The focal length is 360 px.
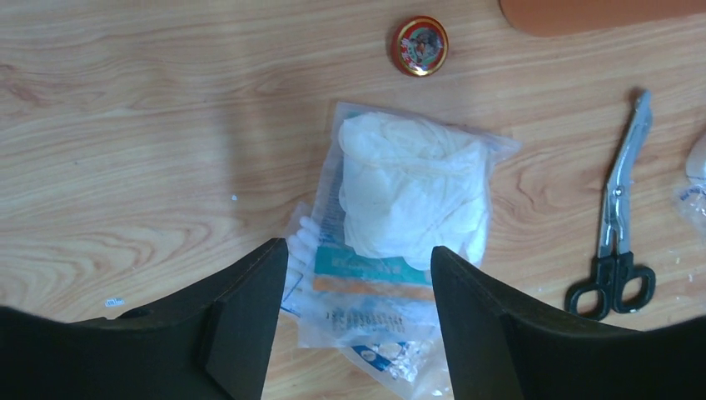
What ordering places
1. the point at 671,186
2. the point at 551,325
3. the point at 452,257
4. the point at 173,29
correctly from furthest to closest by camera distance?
the point at 671,186, the point at 173,29, the point at 452,257, the point at 551,325

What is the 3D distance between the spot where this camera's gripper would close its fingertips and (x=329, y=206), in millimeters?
37

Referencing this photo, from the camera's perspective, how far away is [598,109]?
19.3 centimetres

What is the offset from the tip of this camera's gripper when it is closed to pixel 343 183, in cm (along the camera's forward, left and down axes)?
(2.5, 0.7, -2.8)

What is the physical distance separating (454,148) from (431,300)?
8.6 cm

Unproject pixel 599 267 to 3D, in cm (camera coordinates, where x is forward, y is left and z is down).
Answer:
(22.1, -14.9, 4.0)

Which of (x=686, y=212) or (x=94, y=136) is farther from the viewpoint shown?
(x=686, y=212)

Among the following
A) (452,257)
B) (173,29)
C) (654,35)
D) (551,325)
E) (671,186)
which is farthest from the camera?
(671,186)

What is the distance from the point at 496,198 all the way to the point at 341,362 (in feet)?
0.434

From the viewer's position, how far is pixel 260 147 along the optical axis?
17.0 centimetres

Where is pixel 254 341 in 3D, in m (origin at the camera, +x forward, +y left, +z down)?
(0.104, 0.031, 0.040)

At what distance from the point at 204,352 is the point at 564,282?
22.4cm

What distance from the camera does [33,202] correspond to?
16.1 cm

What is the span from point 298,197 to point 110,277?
0.102m

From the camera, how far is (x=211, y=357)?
0.075 metres

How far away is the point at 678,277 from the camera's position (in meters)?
0.241

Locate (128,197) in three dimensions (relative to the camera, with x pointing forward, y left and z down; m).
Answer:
(0.167, 0.108, -0.003)

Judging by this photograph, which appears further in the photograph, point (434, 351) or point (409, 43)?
point (434, 351)

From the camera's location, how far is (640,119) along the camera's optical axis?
0.638 feet

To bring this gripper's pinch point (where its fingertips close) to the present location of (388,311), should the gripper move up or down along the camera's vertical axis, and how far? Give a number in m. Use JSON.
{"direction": "down", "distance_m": 0.039}

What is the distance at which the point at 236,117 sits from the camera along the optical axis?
0.538ft

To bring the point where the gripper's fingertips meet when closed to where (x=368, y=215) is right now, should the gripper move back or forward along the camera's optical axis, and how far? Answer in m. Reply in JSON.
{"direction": "forward", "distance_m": 0.031}

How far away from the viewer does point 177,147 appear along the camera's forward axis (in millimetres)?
164

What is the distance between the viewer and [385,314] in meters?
0.191

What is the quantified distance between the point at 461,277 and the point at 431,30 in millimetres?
114

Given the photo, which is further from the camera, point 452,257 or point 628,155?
point 628,155

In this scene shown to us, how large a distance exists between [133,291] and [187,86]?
4.20 inches
